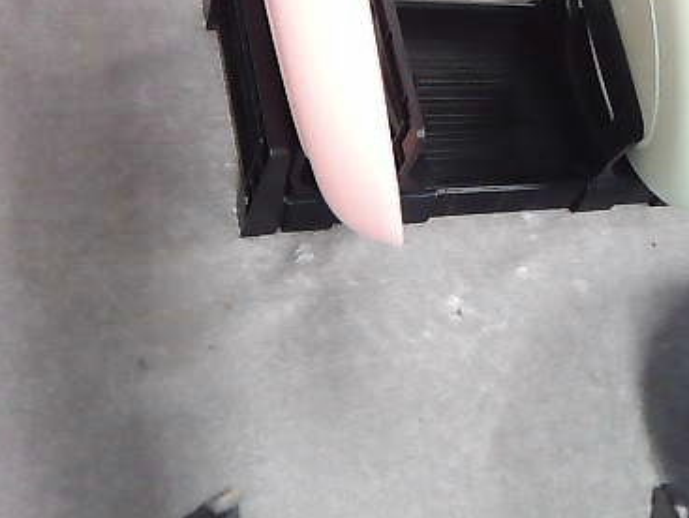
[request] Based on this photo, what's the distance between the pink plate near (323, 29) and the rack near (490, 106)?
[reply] 21.3 centimeters.
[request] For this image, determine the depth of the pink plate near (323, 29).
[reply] 25.1 centimeters.
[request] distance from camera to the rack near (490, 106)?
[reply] 44.6 centimeters.
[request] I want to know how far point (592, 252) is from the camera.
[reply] 43.7 centimeters.
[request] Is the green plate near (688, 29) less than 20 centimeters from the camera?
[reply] No.
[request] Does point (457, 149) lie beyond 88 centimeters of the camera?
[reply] No.
